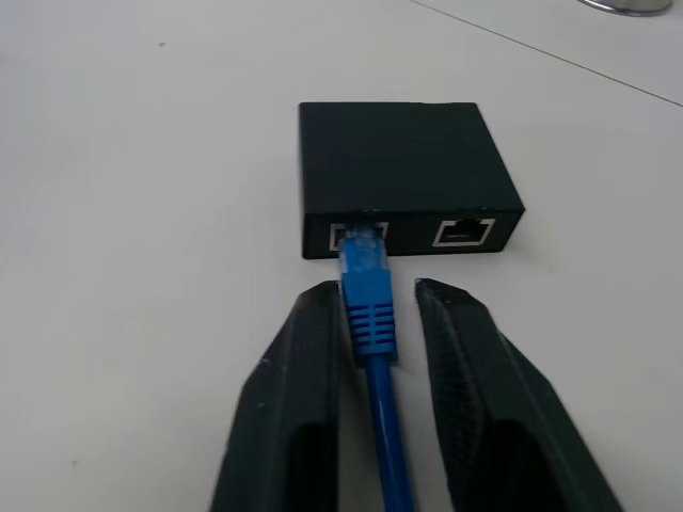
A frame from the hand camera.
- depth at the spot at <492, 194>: 4.4 inches
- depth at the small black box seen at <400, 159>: 4.7 inches
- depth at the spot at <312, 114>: 5.0 inches
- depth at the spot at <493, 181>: 4.5 inches
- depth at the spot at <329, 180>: 4.4 inches
